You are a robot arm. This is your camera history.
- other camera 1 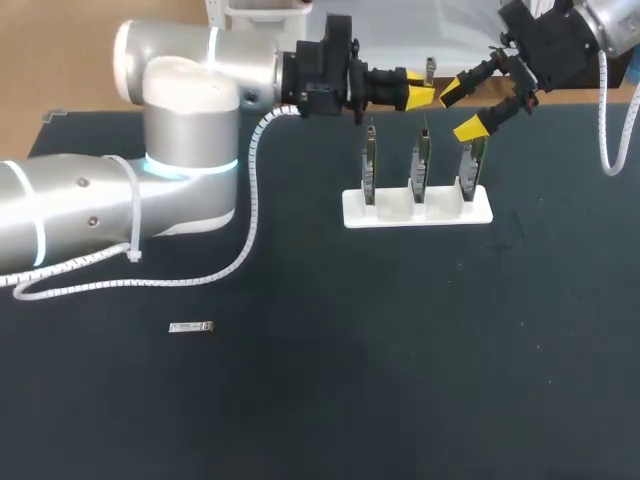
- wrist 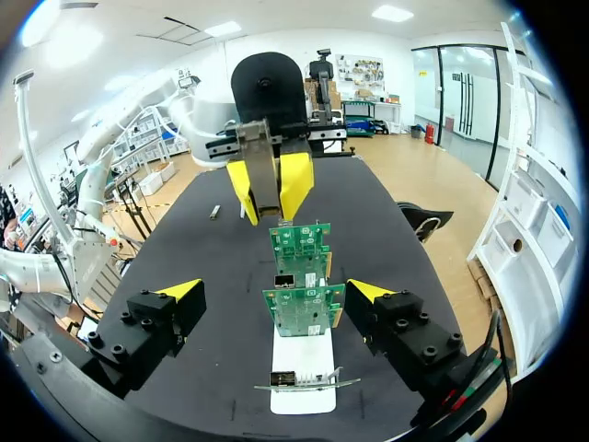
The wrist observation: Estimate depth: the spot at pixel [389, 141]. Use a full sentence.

The depth at the spot at pixel [389, 141] is 301.0cm.

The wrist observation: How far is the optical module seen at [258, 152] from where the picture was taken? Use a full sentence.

The optical module seen at [258, 152] appears at a camera distance of 8.6cm.

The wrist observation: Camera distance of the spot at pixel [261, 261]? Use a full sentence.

The spot at pixel [261, 261] lies at roughly 35.7cm from the camera.

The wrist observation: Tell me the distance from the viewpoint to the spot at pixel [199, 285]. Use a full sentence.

From the lens, the spot at pixel [199, 285] is about 9.5cm away.

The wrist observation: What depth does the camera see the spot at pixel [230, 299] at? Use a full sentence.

From the lens, the spot at pixel [230, 299] is about 29.5cm away.

